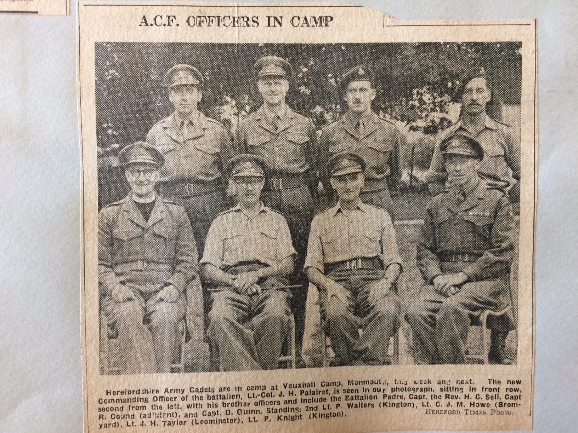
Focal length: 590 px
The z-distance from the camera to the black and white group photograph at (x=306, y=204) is 16.9 cm.
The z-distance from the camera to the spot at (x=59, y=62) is 16.8 cm.
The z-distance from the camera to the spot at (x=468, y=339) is 17.0 cm.
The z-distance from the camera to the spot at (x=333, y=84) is 16.8 cm.
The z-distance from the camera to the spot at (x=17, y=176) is 16.8 cm.
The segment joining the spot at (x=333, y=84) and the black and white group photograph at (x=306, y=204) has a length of 3.5 cm.
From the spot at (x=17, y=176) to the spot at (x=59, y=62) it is 3.5 cm.
